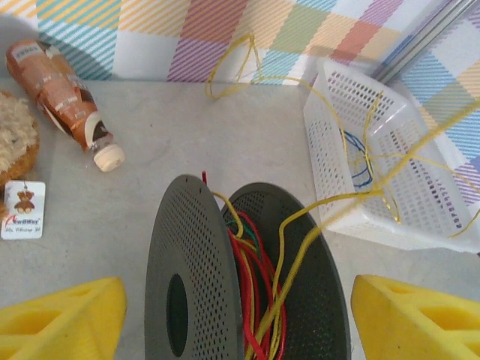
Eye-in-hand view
Which one's closer to my fingers, the bottle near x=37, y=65 or the brown plush toy? Reply in plain English. That would be the brown plush toy.
how far is the tag near x=24, y=200 in front of gripper along the direction its pointing
Reply in plain English. 17.7 centimeters forward.
What's the sideways correction so the jaws line up with the tag near x=24, y=200? Reply in plain English. It's 20.4 centimeters left.
